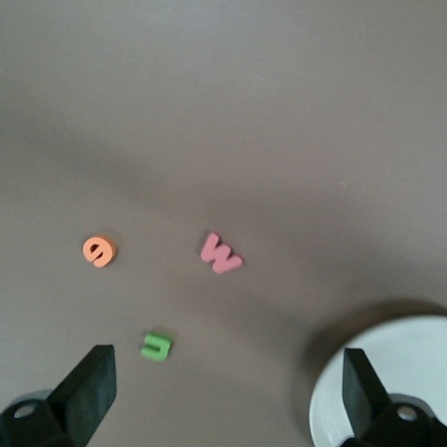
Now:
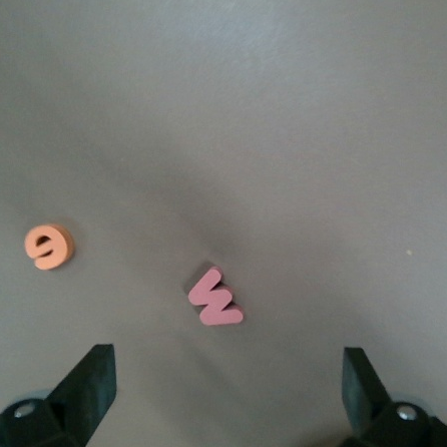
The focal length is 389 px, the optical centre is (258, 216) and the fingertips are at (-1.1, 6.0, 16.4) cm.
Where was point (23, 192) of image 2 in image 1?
[71, 219]
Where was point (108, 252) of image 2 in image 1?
[139, 243]
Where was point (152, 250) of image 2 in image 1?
[168, 232]
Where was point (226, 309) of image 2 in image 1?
[229, 259]
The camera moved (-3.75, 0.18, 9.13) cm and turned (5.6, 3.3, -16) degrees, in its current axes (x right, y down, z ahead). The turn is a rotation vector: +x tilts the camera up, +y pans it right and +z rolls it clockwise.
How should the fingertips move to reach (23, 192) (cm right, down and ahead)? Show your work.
In image 1: (71, 219)
Lens distortion: small, but the parallax is too slight for a reliable depth
Estimated depth ≈ 23.1 cm
Right of the camera = (x - centre x) · depth / focal length = (23 - 258) · 23.1 / 389 = -14.0 cm
Down from the camera = (y - centre y) · depth / focal length = (192 - 216) · 23.1 / 389 = -1.4 cm
From the fingertips = (right, down, depth) - fingertips = (-14.0, -1.4, 23.1) - (-1.1, 6.0, 16.4) = (-12.9, -7.4, 6.7) cm
Between the fingers? no
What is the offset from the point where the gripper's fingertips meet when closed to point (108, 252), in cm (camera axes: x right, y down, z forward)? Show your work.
In image 1: (139, 243)
Lens distortion: small
Corrected for the turn = (139, 243) rotated by (-5.6, -3.3, 16) degrees = (105, 244)
Disparity in y = 244 - 252 = -8 px, too small to triangulate
Estimated depth ≈ 23.5 cm
Right of the camera = (x - centre x) · depth / focal length = (108 - 258) · 23.5 / 389 = -9.1 cm
Down from the camera = (y - centre y) · depth / focal length = (252 - 216) · 23.5 / 389 = 2.2 cm
From the fingertips = (right, down, depth) - fingertips = (-9.1, 2.2, 23.5) - (-1.1, 6.0, 16.4) = (-8.0, -3.8, 7.1) cm
Between the fingers? no
